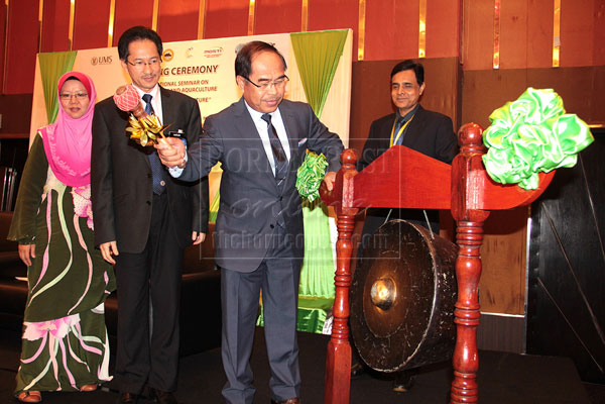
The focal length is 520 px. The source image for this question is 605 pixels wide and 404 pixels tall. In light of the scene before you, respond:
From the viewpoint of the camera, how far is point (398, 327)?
5.93ft

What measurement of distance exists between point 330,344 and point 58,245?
159 centimetres

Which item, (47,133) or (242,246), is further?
(47,133)

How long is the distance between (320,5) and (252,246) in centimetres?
352

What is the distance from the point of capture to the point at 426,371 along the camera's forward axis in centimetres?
339

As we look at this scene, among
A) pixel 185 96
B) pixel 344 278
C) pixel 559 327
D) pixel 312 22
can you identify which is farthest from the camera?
pixel 312 22

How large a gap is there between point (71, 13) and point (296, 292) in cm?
531

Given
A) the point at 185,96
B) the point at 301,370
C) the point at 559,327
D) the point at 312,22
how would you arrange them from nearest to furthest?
the point at 185,96, the point at 301,370, the point at 559,327, the point at 312,22

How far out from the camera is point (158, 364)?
101 inches

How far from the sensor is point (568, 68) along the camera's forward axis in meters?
4.23

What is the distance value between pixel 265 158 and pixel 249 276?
509mm

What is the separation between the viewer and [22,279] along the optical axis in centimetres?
383

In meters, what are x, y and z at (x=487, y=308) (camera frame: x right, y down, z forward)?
(1.54, 0.88, 4.34)

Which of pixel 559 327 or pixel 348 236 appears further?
pixel 559 327

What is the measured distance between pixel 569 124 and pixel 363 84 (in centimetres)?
365

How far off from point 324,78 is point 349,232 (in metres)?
2.89

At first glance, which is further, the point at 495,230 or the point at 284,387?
the point at 495,230

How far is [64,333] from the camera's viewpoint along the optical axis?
279cm

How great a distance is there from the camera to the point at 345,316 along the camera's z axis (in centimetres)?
208

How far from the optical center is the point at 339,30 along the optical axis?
4680mm

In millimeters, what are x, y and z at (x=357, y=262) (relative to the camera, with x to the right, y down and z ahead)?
(230, 251, 2184)

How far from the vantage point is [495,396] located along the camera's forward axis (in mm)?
2930

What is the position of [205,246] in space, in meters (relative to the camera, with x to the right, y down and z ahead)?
(-0.73, 0.34, 3.92)
